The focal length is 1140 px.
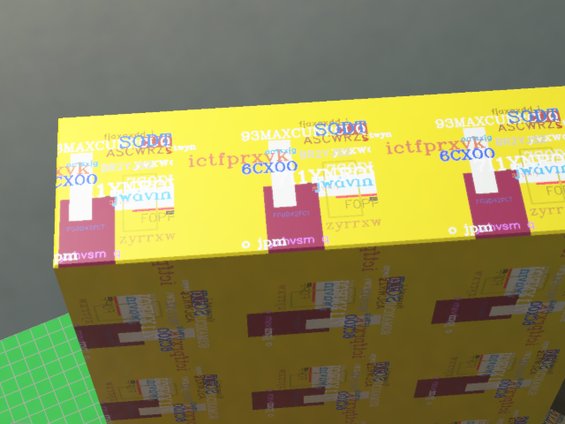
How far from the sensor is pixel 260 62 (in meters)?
0.89

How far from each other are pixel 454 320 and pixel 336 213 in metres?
0.07

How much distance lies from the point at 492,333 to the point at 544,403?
75mm

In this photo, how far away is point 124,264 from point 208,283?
29 mm

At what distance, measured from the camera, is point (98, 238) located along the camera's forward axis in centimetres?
34.6

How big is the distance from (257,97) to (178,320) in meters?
0.56

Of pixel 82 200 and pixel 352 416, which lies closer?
pixel 82 200

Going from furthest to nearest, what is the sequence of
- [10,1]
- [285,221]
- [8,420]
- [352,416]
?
[10,1] > [8,420] > [352,416] > [285,221]

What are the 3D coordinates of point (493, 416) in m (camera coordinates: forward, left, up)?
(0.468, -0.087, -0.084)

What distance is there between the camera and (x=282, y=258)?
0.35m

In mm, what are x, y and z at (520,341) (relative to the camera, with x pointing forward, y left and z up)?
(410, -86, -47)

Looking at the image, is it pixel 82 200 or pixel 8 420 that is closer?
pixel 82 200

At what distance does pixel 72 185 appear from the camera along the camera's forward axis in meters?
0.36

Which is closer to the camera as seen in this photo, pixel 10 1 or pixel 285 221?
pixel 285 221

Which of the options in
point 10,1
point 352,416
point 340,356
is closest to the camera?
point 340,356

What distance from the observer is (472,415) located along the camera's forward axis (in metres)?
0.47

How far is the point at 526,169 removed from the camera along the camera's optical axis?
36.0cm

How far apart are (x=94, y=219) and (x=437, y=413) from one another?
182mm

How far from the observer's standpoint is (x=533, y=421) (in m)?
0.48

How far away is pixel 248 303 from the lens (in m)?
0.37

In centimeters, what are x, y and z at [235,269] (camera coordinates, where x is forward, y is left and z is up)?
(35.1, 1.5, -1.8)

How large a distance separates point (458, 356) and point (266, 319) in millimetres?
81

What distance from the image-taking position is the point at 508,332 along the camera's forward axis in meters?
0.40
